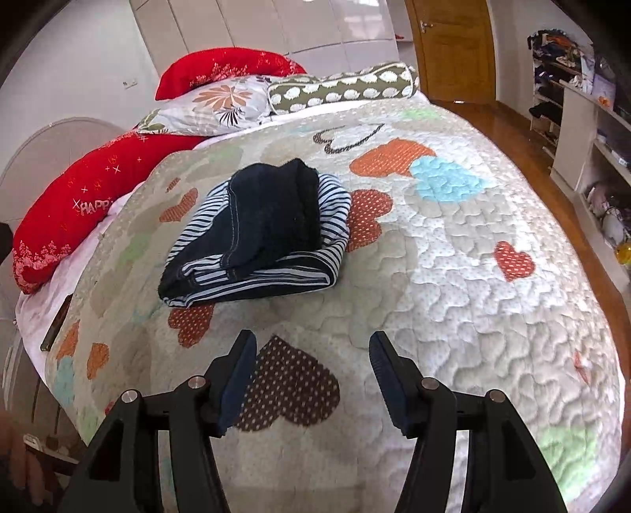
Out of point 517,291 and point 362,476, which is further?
point 517,291

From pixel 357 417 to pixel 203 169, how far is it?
493 mm

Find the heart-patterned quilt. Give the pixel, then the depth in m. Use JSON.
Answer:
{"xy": [473, 276], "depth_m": 0.160}

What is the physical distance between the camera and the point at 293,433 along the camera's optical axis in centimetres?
12.5

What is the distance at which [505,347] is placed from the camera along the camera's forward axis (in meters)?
0.12

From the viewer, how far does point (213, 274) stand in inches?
7.32

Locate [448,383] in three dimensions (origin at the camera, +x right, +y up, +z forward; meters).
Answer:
(0.084, -0.069, 0.120)

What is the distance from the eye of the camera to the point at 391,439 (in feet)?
0.36

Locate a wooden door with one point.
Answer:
(454, 47)

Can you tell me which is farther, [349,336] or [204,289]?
[204,289]

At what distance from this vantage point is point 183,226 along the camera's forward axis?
1.047 ft

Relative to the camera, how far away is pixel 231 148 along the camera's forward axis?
0.46 metres

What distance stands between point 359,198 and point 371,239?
0.06 m

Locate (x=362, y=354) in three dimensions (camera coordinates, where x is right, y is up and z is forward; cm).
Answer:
(3.3, -5.4, 15.0)

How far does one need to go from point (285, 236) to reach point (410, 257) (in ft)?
0.33

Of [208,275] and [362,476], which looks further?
[208,275]

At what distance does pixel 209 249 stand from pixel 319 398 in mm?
147

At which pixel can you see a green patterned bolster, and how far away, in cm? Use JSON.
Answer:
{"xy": [343, 87], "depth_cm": 48.7}

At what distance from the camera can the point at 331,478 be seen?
0.10m

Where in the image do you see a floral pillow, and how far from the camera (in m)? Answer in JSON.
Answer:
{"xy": [221, 103], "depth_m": 0.554}

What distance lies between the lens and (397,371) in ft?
0.27

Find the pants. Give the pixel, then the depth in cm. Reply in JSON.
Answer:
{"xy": [264, 233], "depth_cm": 18.4}
